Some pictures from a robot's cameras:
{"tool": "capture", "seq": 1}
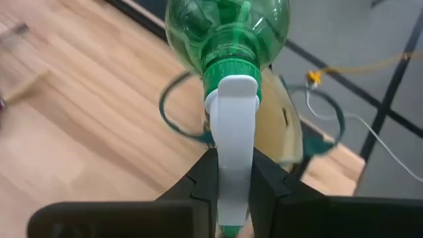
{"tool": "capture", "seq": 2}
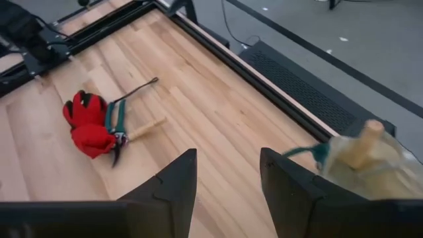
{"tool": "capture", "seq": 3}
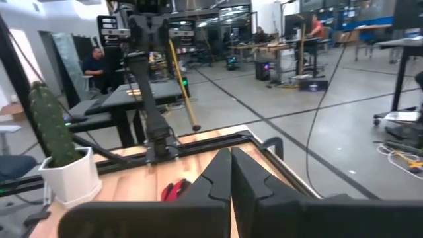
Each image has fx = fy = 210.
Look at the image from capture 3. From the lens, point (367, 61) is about 5.89 m away.
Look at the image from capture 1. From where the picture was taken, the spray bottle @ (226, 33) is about 0.12 m away.
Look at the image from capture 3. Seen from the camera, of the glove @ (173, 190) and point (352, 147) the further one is point (352, 147).
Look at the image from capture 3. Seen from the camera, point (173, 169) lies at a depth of 0.77 m.
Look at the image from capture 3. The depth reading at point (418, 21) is 2.01 m.
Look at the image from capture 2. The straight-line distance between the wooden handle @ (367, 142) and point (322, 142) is 0.15 m.
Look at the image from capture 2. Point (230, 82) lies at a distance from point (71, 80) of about 0.45 m.
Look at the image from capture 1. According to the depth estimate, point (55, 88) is 0.42 m from the camera.
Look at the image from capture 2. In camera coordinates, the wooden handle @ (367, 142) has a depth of 0.26 m.
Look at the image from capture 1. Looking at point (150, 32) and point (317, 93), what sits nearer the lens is point (150, 32).
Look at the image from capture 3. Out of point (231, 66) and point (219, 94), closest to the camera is point (219, 94).
